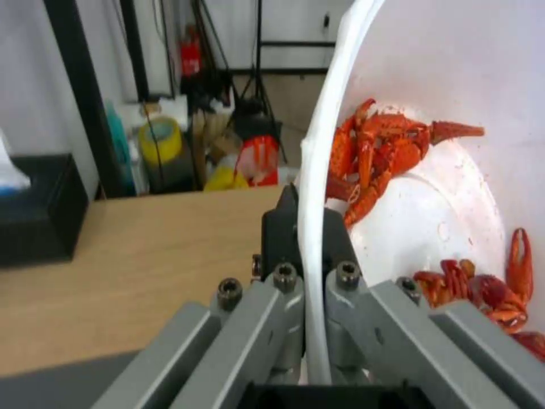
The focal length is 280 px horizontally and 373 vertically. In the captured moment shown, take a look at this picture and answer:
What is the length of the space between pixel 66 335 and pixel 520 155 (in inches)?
22.48

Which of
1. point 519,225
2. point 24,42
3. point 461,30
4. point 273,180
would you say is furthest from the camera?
point 273,180

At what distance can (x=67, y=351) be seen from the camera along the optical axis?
0.396m

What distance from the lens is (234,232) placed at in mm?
549

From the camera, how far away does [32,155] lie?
488 millimetres

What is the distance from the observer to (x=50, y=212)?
42.5 centimetres

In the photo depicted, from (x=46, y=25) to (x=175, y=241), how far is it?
437 millimetres

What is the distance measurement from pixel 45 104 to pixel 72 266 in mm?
286

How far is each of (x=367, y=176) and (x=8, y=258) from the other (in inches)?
21.90

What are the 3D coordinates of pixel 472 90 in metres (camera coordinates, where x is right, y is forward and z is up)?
(0.158, 0.213, 0.069)

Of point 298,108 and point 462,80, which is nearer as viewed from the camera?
point 462,80

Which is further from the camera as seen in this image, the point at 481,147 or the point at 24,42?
the point at 24,42

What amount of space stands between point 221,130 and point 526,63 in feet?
4.839

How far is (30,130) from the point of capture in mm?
526

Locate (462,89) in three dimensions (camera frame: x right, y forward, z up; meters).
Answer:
(0.152, 0.214, 0.070)

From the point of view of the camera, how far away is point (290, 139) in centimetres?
209.9

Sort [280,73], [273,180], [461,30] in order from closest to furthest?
[461,30]
[273,180]
[280,73]

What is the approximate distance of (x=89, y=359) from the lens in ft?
1.286

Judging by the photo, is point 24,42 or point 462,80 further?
point 24,42

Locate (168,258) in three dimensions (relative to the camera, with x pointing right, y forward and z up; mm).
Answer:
(-189, 503, -69)

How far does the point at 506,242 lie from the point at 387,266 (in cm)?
10.9

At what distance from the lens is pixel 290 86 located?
2.644 m

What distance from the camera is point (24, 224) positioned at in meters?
0.412
